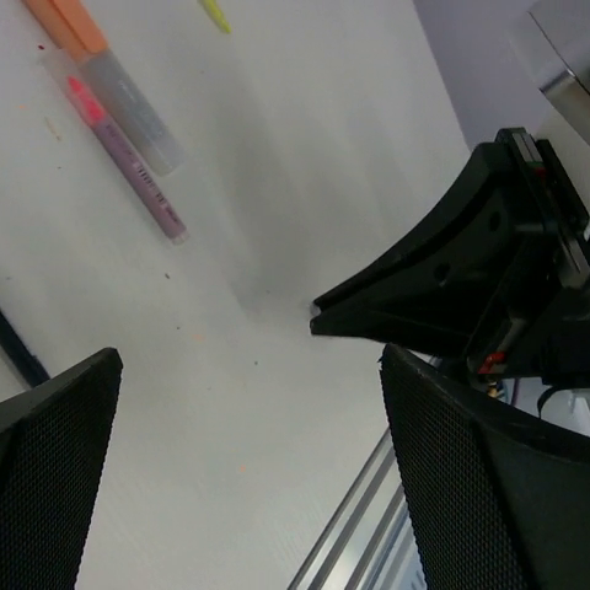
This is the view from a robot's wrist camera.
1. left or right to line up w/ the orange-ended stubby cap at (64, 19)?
Left
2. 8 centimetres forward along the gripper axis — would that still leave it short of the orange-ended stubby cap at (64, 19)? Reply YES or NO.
YES
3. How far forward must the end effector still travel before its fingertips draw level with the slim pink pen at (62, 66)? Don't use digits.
Eighteen centimetres
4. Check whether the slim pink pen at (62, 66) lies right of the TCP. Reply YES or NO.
NO
